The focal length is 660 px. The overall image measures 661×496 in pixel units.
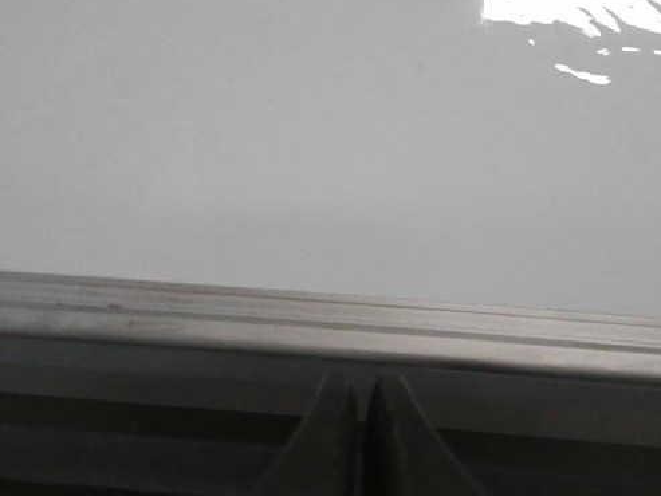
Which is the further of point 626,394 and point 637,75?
point 637,75

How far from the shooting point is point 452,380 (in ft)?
0.612

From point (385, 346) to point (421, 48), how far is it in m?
0.099

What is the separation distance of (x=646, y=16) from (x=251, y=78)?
0.429ft

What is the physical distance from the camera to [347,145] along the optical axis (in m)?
0.217

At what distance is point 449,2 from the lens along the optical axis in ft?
0.713

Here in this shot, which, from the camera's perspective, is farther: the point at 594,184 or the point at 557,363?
the point at 594,184

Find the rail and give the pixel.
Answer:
(365, 327)

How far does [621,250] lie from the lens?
0.203 m

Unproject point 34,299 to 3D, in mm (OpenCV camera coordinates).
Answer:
(-88, 15, 205)

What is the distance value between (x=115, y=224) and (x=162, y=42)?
64 mm

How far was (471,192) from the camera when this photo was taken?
0.691ft

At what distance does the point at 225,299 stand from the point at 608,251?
0.392 feet

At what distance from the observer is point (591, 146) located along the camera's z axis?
0.207 meters

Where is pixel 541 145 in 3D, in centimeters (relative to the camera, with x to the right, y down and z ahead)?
(6.8, -3.3, 20.9)

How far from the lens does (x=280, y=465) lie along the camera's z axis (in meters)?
0.083

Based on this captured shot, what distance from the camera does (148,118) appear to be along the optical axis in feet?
0.738

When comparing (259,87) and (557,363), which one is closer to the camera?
(557,363)
